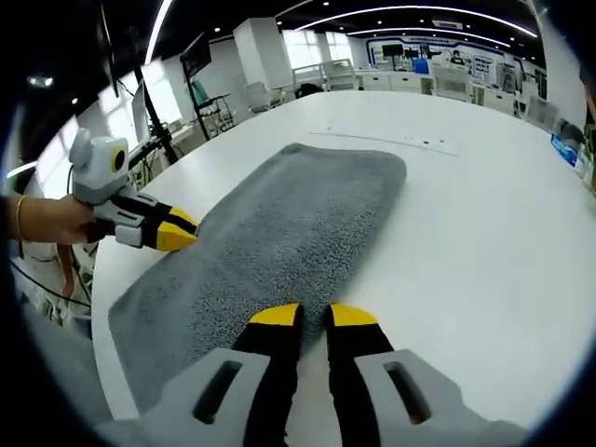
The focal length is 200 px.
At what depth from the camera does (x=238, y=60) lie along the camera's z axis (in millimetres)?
3612

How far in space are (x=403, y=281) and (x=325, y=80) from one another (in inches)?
114.55

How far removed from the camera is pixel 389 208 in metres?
0.166

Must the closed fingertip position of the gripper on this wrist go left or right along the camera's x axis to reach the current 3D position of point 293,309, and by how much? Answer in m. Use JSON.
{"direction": "left", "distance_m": 0.019}

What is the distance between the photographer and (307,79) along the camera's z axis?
7.792 ft

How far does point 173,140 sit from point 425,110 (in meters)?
2.171

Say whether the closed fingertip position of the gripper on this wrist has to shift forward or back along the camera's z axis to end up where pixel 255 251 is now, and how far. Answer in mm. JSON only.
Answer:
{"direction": "forward", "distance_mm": 29}

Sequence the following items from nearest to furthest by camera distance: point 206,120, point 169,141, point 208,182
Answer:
1. point 208,182
2. point 169,141
3. point 206,120

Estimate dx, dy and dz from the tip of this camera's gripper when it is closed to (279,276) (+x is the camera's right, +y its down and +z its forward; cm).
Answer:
(-3.1, -1.4, 0.7)

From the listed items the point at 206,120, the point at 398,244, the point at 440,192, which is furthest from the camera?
the point at 206,120

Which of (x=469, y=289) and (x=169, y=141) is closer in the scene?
(x=469, y=289)

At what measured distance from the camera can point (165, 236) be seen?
166 millimetres

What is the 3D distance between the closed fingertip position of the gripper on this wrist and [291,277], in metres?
0.027

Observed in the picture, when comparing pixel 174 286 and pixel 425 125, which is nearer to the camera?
pixel 174 286

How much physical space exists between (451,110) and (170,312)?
0.727 metres

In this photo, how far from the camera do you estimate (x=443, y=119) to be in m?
0.345

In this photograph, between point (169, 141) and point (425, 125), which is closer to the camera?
point (425, 125)

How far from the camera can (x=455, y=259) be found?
0.120 metres

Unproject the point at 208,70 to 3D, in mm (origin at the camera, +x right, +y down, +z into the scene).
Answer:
(-2373, -3516, 3274)

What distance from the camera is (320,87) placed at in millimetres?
2248

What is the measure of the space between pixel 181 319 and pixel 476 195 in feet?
1.028

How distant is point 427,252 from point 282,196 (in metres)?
0.150

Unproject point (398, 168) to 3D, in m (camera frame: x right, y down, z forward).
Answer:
(0.099, -0.054, 0.196)

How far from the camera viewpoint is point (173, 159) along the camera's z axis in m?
0.720

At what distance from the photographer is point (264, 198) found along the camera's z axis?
21.1 cm

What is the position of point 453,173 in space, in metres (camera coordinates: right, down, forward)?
(0.184, -0.055, 0.194)

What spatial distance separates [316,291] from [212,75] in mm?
5290
